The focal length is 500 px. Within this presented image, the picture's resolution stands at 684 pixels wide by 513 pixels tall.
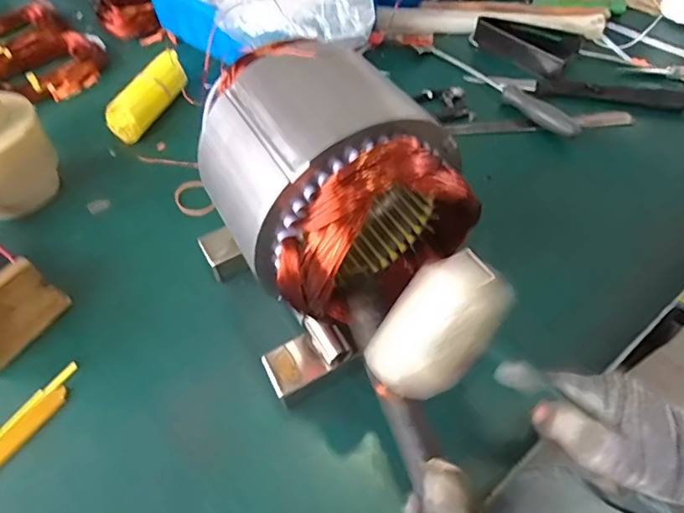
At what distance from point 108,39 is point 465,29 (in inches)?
19.88

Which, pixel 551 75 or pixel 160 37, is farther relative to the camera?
pixel 160 37

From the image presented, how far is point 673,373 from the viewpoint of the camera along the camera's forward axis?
1078mm

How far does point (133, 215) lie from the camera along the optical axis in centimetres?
51.1

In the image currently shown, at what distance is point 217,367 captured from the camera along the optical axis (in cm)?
40.4

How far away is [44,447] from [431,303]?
0.998 feet

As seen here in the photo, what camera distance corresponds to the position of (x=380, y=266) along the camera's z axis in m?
0.38

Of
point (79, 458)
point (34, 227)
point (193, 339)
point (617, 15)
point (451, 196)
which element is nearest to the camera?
point (451, 196)

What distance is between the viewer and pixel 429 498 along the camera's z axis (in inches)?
10.92

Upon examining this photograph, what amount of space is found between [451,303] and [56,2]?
0.85 m

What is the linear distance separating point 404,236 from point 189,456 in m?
0.23

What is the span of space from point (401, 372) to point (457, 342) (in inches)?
1.42

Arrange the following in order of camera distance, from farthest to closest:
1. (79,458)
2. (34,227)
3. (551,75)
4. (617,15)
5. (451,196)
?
1. (617,15)
2. (551,75)
3. (34,227)
4. (79,458)
5. (451,196)

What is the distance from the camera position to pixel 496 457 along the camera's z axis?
354 mm

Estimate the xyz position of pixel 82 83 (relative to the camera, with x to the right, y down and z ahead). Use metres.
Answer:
(-0.340, -0.227, 0.659)

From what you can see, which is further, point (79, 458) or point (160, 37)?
point (160, 37)

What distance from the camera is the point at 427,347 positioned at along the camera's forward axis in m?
0.28

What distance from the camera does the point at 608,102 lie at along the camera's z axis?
1.828ft

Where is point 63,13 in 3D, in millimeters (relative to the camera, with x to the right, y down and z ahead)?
(-440, -383, 793)

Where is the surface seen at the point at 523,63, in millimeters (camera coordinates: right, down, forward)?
(225, -239, 622)

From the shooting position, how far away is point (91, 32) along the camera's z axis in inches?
28.65

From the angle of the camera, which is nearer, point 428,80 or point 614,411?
point 614,411

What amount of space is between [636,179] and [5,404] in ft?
2.00
